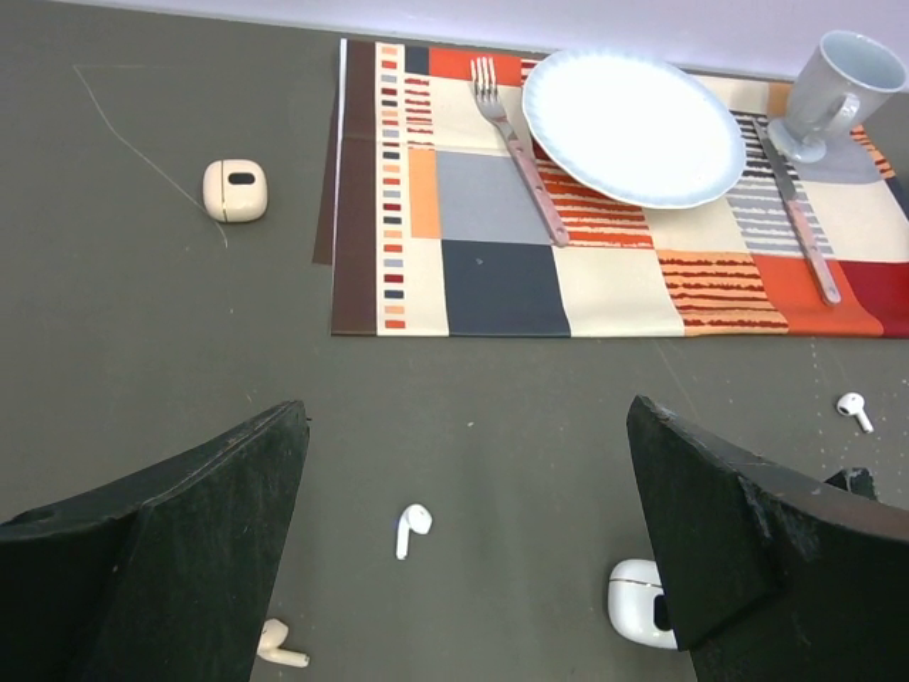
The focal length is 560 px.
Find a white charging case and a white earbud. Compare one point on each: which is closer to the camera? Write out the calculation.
White charging case: pixel (235, 191), depth ≈ 40.6 cm
White earbud: pixel (415, 519), depth ≈ 32.7 cm
Comparison: 32.7 < 40.6
Answer: white earbud
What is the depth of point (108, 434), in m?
0.33
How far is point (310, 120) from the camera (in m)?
0.48
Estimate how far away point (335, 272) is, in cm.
41.2
